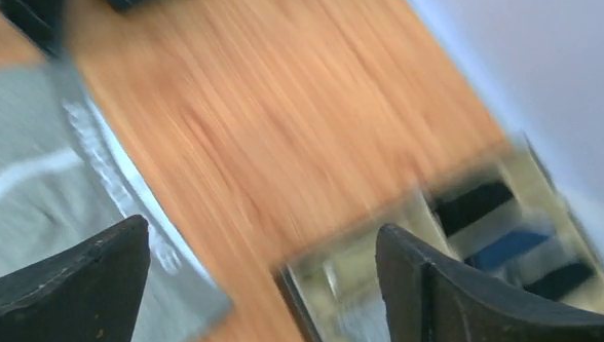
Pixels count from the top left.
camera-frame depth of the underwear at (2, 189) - 38.9 centimetres
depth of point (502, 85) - 56.3 centimetres
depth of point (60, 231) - 39.1 centimetres
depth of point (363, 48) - 56.3 centimetres
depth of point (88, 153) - 42.5 centimetres
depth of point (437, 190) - 49.8 centimetres
